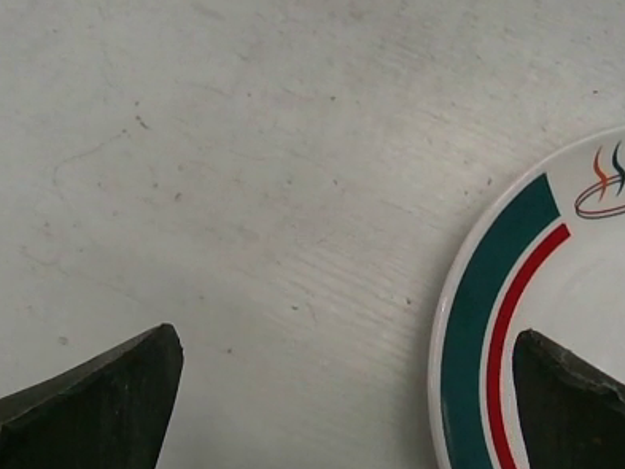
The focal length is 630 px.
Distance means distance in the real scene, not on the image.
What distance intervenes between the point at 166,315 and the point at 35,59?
0.374 feet

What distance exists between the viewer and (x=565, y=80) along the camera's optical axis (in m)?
0.26

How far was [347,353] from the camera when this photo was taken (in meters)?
0.23

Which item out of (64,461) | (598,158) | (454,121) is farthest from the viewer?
(454,121)

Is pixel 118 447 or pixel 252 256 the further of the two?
pixel 252 256

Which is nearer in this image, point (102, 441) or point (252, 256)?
point (102, 441)

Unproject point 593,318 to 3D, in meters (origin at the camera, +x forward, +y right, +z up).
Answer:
(0.227, 0.108, -0.032)

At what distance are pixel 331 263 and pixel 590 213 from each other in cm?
10.1

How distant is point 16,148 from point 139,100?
4.9 centimetres

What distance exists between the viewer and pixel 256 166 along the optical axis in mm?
246

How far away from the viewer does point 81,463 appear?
0.335 feet

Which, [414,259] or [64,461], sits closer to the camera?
[64,461]

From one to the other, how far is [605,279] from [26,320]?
8.51 inches

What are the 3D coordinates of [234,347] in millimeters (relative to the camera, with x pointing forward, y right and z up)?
(229, -28, -41)

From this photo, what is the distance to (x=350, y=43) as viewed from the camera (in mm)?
260

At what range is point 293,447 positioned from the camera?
0.22 meters

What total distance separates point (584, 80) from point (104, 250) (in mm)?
205

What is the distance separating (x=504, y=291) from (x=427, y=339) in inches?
1.34

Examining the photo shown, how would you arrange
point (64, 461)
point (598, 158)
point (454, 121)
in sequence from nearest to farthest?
point (64, 461), point (598, 158), point (454, 121)

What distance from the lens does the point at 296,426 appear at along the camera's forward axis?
0.22 meters

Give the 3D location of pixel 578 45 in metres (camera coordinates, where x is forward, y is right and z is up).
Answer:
(0.261, 0.113, 0.081)

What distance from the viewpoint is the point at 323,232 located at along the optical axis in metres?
0.24

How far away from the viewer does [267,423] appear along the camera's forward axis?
222 millimetres
